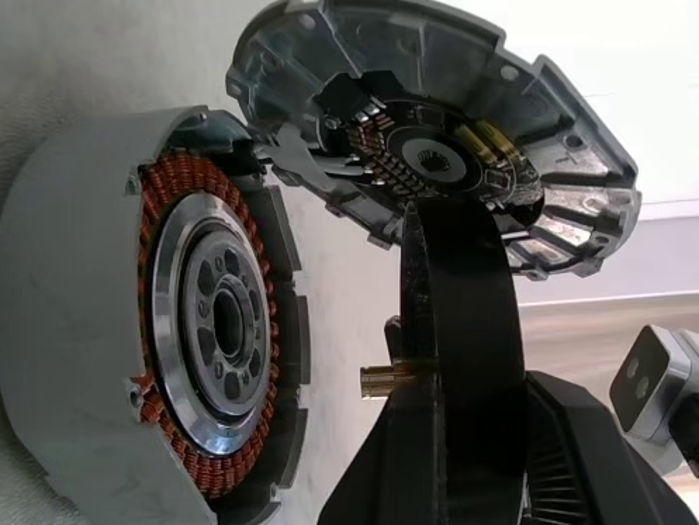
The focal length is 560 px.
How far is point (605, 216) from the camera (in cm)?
9.7
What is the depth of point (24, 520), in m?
0.093
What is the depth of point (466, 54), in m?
0.071
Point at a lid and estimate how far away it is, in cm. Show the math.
Pixel: (381, 104)
Endpoints: (234, 63), (639, 204)
Apparent span = √((639 − 234)² + (204 − 63)²) = 429 px
Real span ≈ 7.1 cm
Depth = focal length × real span ÷ apparent span = 560 × 7.1 ÷ 429 = 9.3 cm
